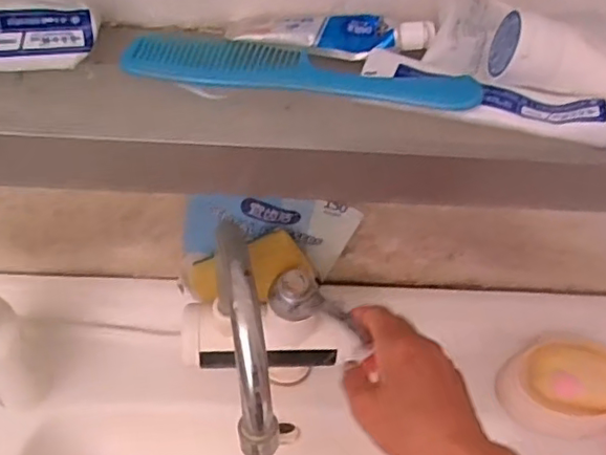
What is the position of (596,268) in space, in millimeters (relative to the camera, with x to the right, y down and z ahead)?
(290, 41, 612)

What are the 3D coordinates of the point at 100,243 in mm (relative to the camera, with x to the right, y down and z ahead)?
(-192, 15, 586)

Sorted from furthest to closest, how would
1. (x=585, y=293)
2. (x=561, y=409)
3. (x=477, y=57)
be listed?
(x=585, y=293) → (x=561, y=409) → (x=477, y=57)

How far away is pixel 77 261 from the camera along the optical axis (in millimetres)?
603

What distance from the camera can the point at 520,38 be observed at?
34.3 centimetres

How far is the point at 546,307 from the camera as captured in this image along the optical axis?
0.672 meters

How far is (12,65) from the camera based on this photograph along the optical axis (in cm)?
35.2

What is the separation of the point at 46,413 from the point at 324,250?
0.939ft

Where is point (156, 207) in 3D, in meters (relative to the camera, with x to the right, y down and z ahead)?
(-0.128, -0.018, 0.542)

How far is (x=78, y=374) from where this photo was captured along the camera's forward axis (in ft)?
1.880

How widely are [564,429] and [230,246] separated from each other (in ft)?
1.288

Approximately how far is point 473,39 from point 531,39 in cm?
4.3

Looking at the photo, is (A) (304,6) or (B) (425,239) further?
(B) (425,239)

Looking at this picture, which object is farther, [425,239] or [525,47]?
[425,239]

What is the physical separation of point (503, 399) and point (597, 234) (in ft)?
0.589

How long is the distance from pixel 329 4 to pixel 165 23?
10.9 cm

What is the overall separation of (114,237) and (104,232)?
1.1cm

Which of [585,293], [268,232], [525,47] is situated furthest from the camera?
[585,293]

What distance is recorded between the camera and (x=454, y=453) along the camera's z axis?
1.162ft

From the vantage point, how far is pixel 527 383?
582 millimetres

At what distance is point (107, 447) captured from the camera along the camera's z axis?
57.1 cm

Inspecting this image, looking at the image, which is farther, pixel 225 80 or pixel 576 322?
pixel 576 322

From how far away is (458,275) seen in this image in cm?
62.0
